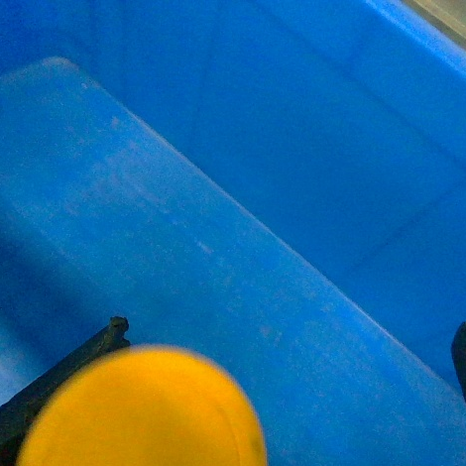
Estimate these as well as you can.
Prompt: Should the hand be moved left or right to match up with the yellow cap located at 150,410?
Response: Left.

